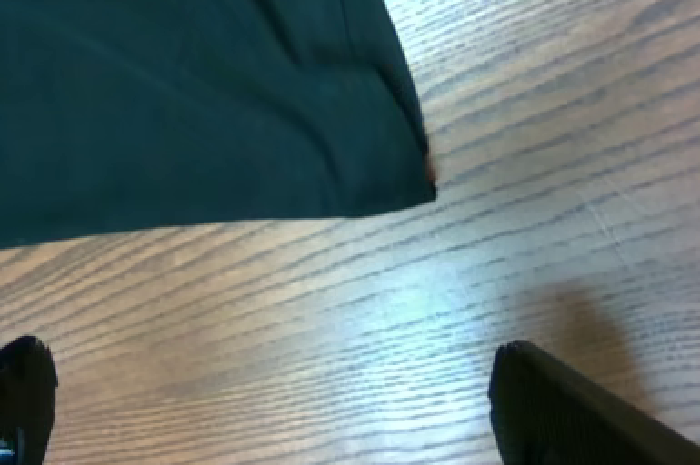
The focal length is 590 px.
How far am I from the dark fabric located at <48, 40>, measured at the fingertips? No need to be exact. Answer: The gap is 24 centimetres.
